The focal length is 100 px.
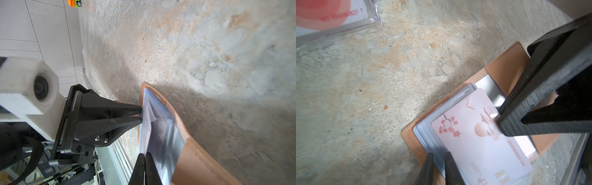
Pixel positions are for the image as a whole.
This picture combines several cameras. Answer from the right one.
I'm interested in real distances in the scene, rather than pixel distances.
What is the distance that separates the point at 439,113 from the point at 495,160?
61 mm

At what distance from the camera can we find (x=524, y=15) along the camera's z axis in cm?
23.6

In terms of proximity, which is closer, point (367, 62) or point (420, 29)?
point (367, 62)

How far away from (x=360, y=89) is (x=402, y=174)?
73 millimetres

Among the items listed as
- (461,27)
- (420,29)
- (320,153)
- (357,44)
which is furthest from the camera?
(461,27)

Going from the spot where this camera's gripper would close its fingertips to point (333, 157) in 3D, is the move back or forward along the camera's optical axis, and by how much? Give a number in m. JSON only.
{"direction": "back", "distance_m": 0.024}

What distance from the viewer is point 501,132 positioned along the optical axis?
8.9cm

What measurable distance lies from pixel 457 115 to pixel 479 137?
0.025 metres

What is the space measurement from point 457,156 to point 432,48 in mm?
109

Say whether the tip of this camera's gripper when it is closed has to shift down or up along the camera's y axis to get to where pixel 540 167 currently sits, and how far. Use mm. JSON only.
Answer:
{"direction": "down", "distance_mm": 46}

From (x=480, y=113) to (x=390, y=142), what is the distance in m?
0.079

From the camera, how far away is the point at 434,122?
91mm

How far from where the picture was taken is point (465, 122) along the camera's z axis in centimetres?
9.0

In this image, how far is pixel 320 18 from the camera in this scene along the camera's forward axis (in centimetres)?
7.8

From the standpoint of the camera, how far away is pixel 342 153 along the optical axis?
0.073m

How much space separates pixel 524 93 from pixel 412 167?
10.7 cm

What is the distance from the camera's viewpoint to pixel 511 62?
110 mm

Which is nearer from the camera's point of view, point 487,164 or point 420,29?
point 487,164

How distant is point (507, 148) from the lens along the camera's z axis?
0.291 feet

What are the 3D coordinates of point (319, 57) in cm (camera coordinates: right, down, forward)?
(-9.2, -2.9, 7.9)

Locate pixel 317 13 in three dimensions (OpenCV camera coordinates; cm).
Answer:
(-8.9, -5.8, 7.6)

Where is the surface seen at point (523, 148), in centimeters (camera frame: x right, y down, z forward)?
(8.2, 4.6, 10.0)

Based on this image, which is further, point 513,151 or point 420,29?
point 420,29

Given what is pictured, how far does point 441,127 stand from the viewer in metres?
0.090

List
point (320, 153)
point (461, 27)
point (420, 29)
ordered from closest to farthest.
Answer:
1. point (320, 153)
2. point (420, 29)
3. point (461, 27)

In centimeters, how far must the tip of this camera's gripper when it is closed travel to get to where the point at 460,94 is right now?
5.7

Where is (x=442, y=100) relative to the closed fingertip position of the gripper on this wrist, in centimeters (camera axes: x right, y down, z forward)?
(0.3, -4.7, 1.4)
